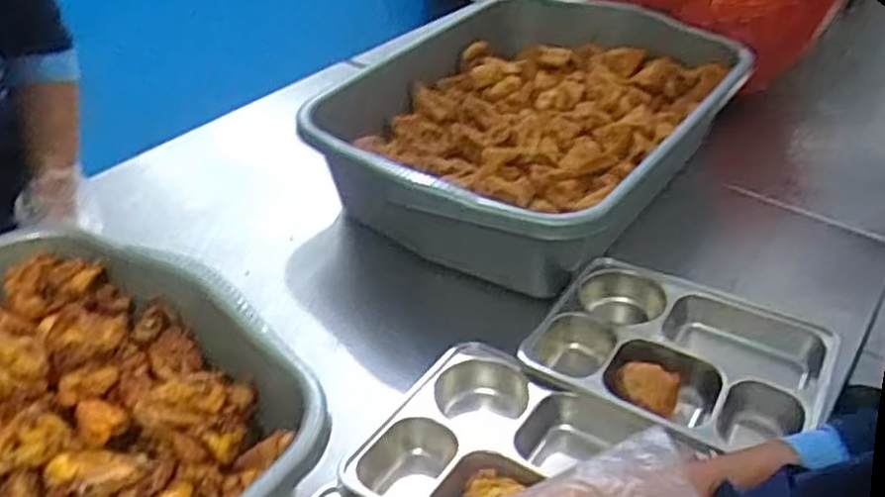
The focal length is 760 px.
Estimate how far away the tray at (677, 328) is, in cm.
81.8
